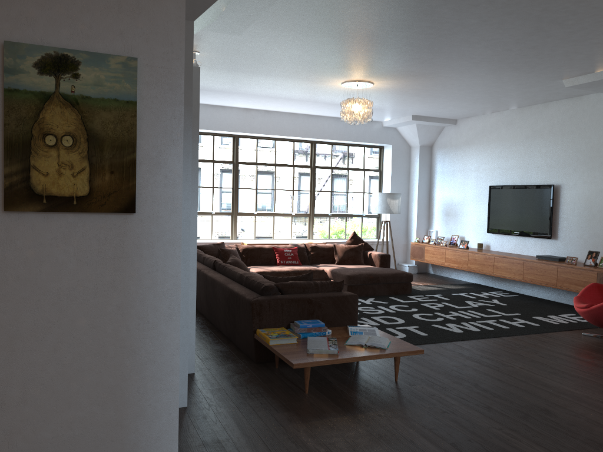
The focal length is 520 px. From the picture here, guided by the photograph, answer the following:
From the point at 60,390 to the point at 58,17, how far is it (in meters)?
1.40

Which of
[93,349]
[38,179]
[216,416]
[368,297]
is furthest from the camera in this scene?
[368,297]

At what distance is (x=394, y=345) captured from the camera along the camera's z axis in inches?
163

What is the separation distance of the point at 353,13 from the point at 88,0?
114 inches

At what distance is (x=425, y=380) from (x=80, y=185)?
10.4 ft

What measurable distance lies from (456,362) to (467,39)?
3.04m

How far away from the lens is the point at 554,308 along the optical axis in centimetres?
719

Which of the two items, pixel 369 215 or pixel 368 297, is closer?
pixel 368 297

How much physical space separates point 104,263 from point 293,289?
283 centimetres

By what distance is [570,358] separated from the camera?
486 cm

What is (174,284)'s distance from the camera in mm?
2149

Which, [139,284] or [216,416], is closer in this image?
[139,284]

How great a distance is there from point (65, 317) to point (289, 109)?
7.61 m

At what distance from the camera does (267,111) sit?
30.8 feet

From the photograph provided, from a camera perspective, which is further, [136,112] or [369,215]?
[369,215]

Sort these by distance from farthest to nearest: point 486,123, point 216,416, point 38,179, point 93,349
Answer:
point 486,123 → point 216,416 → point 93,349 → point 38,179

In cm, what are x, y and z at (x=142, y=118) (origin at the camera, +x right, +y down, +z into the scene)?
(-63, -43, 206)

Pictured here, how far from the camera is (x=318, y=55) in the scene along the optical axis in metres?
5.72

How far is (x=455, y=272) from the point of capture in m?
9.83

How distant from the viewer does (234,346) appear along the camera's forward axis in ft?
16.2

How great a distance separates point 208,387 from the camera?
3.87 meters

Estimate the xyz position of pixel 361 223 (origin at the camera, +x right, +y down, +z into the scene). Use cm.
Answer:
(124, -5, 1072)

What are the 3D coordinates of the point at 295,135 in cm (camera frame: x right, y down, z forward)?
(-11, -167, 962)
